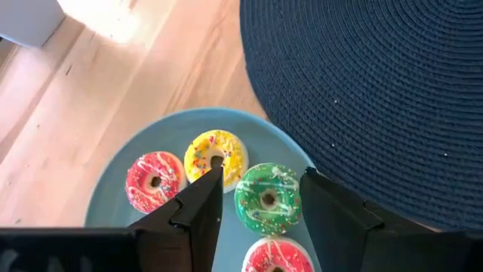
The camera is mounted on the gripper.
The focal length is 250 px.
**tool tip to the grey-green plate at [113, 204], distance please
I need it in inches.**
6.1

